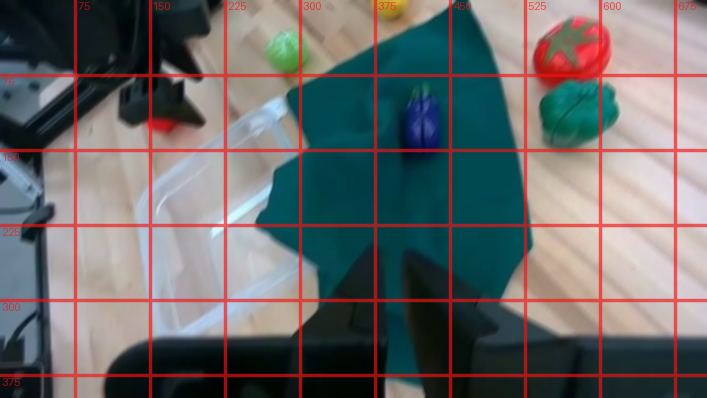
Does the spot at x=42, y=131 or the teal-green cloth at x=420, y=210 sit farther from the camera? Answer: the spot at x=42, y=131
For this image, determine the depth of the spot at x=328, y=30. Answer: about 46.5 centimeters
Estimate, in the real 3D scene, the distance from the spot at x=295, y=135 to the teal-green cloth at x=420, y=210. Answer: about 17.8 centimeters
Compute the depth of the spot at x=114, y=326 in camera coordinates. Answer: about 39.5 centimeters
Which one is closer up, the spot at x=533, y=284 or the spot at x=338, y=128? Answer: the spot at x=533, y=284
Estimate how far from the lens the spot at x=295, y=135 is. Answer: about 41.0 centimeters
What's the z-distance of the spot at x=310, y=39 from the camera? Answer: about 47.0 centimeters
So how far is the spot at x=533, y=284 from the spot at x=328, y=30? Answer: about 38.4 centimeters
